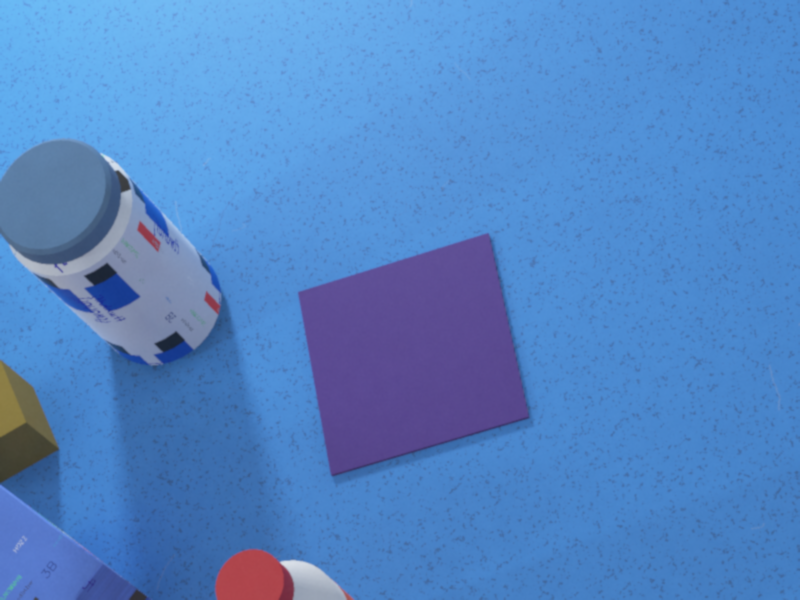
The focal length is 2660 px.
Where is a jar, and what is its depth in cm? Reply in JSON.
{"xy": [107, 251], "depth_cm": 120.9}
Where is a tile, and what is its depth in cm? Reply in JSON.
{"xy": [412, 355], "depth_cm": 127.4}
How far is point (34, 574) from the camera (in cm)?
120.5
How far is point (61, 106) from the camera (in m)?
1.40
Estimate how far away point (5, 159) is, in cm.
139.4
